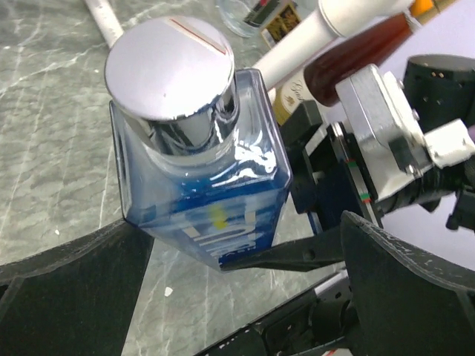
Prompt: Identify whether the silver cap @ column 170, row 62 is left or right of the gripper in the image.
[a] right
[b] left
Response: b

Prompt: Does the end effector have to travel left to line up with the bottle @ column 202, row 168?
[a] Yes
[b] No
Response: a

